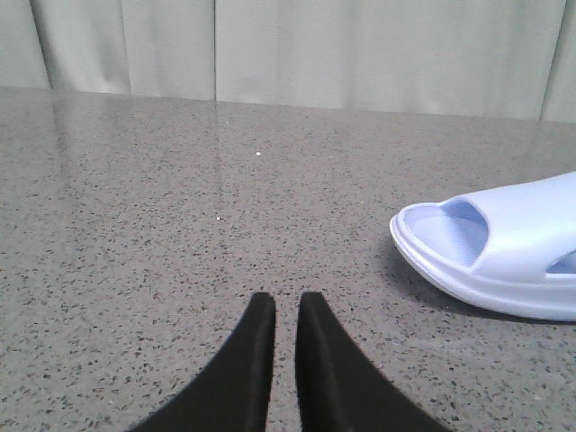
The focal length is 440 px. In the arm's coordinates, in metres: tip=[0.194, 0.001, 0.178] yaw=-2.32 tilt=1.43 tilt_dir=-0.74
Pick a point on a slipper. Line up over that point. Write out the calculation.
Slipper: pixel (504, 248)
Where the gripper would land: below the image
Error right in the image ≈ 0.113 m
Error up in the image ≈ 0.103 m
Image right, in the arm's axes = (cos(yaw), sin(yaw)) = (cos(-2.32), sin(-2.32)) = (-0.681, -0.732)
Image up, in the arm's axes = (-sin(yaw), cos(yaw)) = (0.732, -0.681)
Move = error right × image right + error up × image up = 0.113 × (-0.681, -0.732) + 0.103 × (0.732, -0.681) = (-0.002, -0.153) m
New position = tip + move = (0.194, 0.001) + (-0.002, -0.153) = (0.192, -0.152) m
Length of the move = √((-0.002)² + (-0.153)²) = 0.153 m
Lined up before moving (within 0.02 m)? 0.153 ≥ 0.02, so no
